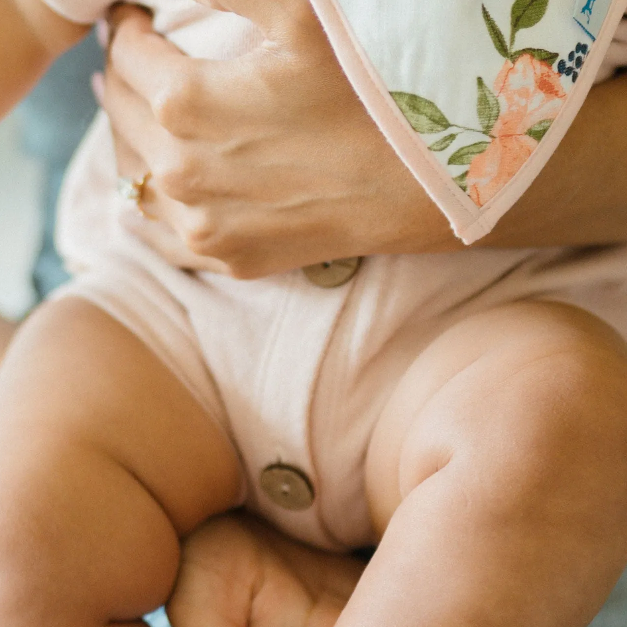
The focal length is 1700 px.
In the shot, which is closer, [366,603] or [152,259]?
[366,603]

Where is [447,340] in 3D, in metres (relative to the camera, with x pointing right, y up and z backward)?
(0.06, -0.01, -0.72)

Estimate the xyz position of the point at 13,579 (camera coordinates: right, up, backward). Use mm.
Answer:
(-118, -104, -686)

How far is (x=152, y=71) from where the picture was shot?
74cm

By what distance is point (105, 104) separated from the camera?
2.67 feet

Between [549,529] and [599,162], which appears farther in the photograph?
[599,162]

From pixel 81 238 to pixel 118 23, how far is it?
0.37 feet

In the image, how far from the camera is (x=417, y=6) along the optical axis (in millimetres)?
645

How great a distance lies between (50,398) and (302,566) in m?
0.14

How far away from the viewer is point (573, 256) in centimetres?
78

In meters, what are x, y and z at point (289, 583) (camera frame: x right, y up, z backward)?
(-0.01, -0.12, -0.76)

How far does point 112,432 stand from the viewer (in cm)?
72

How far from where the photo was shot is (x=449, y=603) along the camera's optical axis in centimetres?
63

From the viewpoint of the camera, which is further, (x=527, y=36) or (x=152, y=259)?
(x=152, y=259)

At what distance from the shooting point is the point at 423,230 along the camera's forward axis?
0.72 meters

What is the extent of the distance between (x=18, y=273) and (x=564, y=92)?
3.29 feet

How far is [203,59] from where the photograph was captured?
0.74 meters

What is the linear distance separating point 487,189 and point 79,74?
0.42 meters

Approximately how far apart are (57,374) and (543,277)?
0.22m

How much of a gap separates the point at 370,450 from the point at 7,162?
130cm

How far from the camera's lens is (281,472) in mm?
756
